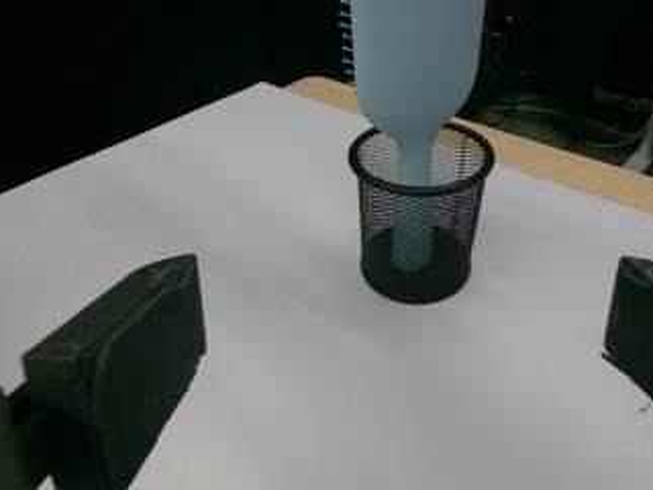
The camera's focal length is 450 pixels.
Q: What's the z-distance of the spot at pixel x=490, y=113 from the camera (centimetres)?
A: 179.4cm
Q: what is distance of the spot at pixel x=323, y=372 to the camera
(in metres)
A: 0.275m
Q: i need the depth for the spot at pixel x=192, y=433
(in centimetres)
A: 25.5cm
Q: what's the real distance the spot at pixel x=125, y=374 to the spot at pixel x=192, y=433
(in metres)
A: 0.215m
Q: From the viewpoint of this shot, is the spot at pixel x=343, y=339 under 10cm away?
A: no
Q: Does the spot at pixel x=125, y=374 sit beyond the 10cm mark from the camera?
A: no
